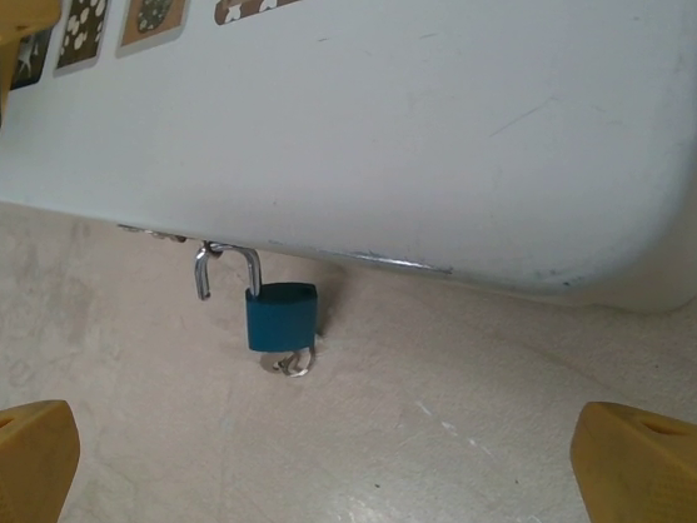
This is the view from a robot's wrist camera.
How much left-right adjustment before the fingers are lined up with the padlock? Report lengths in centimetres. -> Best guess: 1.4 centimetres to the left.
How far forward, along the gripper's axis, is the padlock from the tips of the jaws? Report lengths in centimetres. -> 7.1 centimetres from the fingertips.
